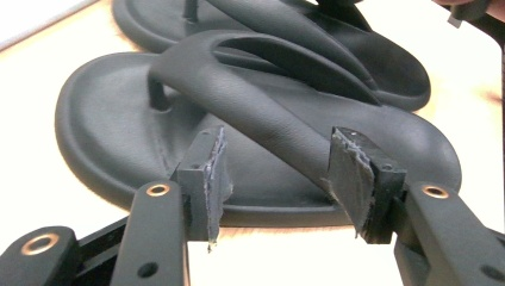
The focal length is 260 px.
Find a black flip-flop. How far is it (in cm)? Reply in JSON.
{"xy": [130, 122], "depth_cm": 15.7}
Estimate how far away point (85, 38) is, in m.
0.195
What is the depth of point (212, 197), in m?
0.080
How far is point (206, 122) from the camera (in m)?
0.172
